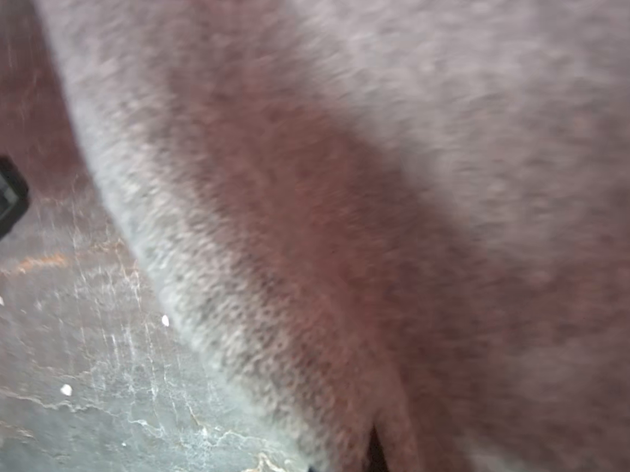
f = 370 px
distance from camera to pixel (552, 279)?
It's roughly 8.9 centimeters from the lens.
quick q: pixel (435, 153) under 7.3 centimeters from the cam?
No
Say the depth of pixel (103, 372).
I'd estimate 21.9 centimeters.
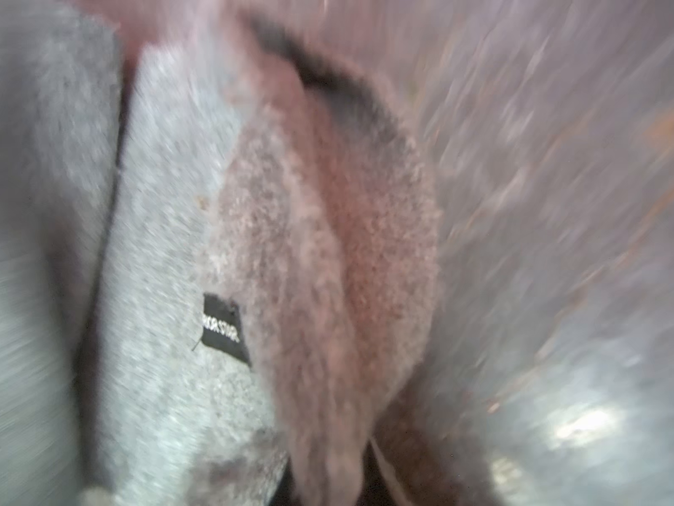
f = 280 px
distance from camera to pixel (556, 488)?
It's roughly 12.0 centimeters from the lens.
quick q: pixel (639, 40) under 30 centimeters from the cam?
Yes
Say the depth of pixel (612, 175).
I'd estimate 11.9 centimeters.
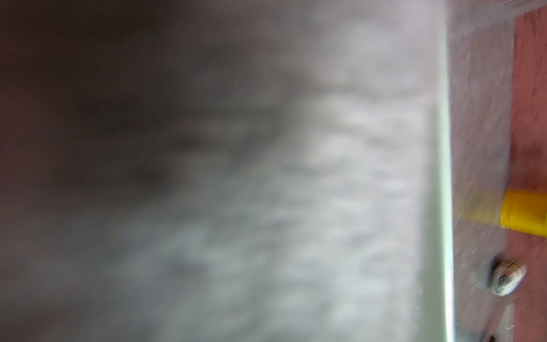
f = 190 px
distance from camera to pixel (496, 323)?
It's roughly 51.9 centimeters from the lens.
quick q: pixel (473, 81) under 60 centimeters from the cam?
Yes
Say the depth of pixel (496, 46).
I'd estimate 37.9 centimeters.
